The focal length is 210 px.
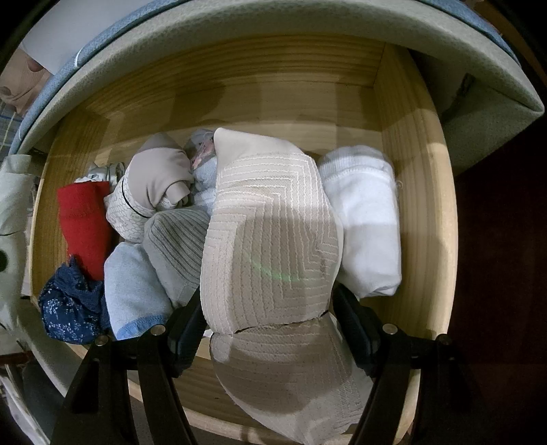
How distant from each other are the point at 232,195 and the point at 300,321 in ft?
0.23

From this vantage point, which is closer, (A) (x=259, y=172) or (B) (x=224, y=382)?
(B) (x=224, y=382)

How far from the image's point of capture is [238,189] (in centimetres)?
10.6

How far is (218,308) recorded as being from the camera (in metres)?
0.09

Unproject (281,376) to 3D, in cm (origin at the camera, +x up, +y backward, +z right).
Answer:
(-6.4, -7.8, 0.4)

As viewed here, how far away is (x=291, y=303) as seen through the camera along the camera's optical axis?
9.2 cm

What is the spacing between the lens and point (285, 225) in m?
0.10

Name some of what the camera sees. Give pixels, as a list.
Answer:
- drawer (427,205)

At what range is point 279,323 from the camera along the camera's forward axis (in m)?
0.09

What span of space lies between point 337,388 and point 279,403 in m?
0.03

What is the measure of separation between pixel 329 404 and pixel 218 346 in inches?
2.33

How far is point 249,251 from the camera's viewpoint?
94 mm

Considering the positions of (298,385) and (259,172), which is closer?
(298,385)

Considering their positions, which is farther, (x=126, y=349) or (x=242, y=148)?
(x=242, y=148)

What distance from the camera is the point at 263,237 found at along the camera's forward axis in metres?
0.10

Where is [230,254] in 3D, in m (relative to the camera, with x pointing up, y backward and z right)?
(-0.010, -0.094, -0.019)

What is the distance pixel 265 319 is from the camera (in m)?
0.09

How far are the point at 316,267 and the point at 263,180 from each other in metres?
0.05
